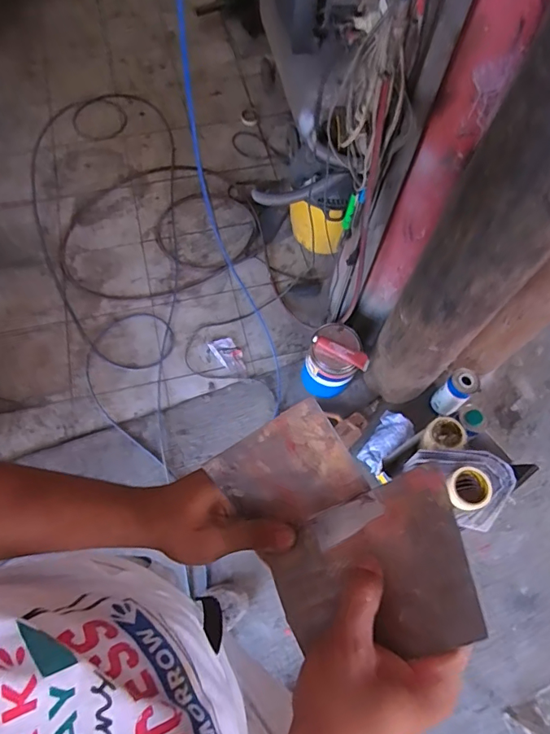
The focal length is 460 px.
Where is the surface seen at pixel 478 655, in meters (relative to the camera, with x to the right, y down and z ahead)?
(0.564, 0.798, 1.264)

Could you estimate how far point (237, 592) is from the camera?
4.271ft

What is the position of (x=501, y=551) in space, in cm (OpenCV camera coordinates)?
(68.6, 55.8, 138.4)

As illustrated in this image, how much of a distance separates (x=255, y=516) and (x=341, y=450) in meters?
0.092

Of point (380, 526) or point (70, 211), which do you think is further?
point (70, 211)

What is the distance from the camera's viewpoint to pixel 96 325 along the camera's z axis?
5.554ft

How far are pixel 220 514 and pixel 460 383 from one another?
1.258 meters

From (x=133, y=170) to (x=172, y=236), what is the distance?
1.399ft

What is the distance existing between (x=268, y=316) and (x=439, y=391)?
2.190 ft

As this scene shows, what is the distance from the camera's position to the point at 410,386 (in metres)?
1.415

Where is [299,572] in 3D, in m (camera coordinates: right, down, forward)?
(0.017, 0.143, 0.317)

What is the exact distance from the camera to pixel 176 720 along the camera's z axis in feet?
0.966

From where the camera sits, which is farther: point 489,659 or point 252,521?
point 489,659

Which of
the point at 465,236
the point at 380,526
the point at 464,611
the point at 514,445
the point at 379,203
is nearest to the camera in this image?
the point at 464,611

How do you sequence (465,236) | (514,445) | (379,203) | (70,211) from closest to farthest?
(465,236)
(379,203)
(514,445)
(70,211)

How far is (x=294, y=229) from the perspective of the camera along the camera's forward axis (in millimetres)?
1932

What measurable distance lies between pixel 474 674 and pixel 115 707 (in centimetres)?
134.9

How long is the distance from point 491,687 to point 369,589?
1.338 metres

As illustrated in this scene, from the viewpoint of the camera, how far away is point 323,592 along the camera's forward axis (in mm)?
304

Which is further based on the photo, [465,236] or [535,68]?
[465,236]

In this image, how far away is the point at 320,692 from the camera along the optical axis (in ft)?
0.844

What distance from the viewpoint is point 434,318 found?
3.538 ft

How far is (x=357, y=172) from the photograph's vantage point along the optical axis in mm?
1040
